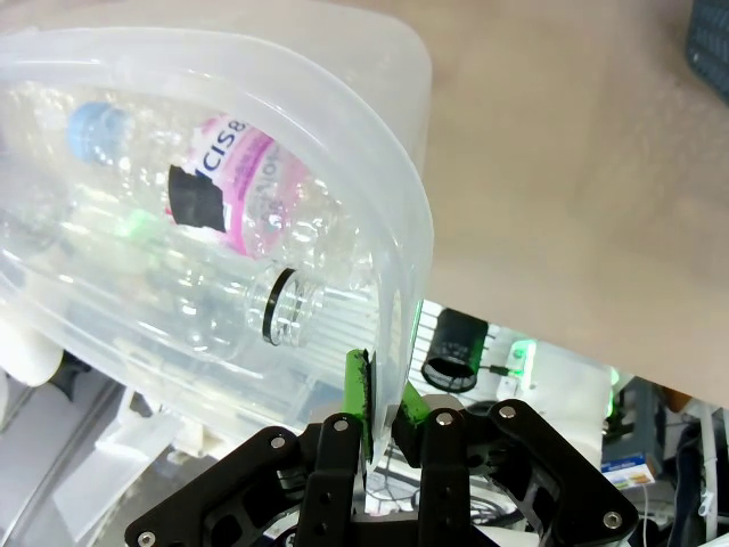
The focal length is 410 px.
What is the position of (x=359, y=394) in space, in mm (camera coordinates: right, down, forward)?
(-3, 36, 127)

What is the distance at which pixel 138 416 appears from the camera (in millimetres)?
863

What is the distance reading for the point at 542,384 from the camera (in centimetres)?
49.9

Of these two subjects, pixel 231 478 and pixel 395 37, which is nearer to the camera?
pixel 231 478

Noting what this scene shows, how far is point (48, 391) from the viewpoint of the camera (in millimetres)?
2068

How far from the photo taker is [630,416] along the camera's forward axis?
1372mm

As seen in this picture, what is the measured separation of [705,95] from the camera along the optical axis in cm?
19.3

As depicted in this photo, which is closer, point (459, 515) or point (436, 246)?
point (459, 515)

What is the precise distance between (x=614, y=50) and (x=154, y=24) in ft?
1.276

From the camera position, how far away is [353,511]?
0.267 ft

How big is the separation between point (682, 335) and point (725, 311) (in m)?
0.051

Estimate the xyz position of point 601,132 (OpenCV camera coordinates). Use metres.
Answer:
(0.163, -0.104, 0.246)

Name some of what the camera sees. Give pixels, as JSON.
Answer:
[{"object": "pink label", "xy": [245, 184]}]

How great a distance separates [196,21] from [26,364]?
50.8 centimetres

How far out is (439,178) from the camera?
0.320m

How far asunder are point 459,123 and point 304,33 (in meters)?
0.137

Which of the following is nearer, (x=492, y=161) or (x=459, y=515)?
(x=459, y=515)

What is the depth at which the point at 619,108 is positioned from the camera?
0.230 meters
